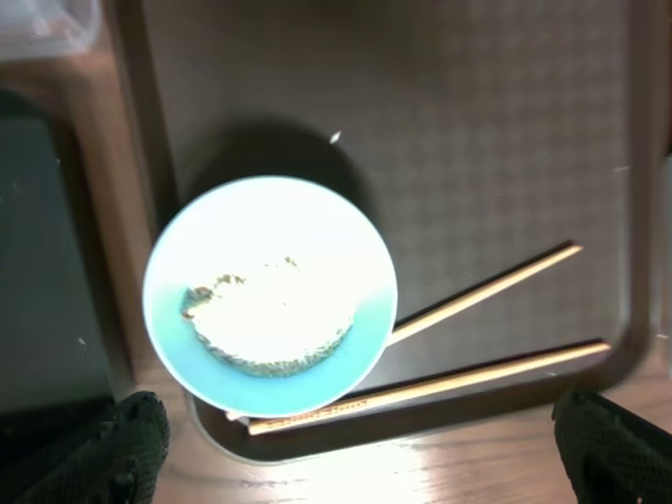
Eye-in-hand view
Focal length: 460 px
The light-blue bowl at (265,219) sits 16.4 centimeters from the gripper's fingertips.
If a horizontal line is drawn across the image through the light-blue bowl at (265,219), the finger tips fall below it.
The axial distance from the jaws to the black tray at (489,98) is 20.8 centimeters.
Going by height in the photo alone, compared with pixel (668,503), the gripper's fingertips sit higher.
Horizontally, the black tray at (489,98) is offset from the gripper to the right.
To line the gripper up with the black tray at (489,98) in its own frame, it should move 7.7 centimeters right and 3.6 centimeters up.
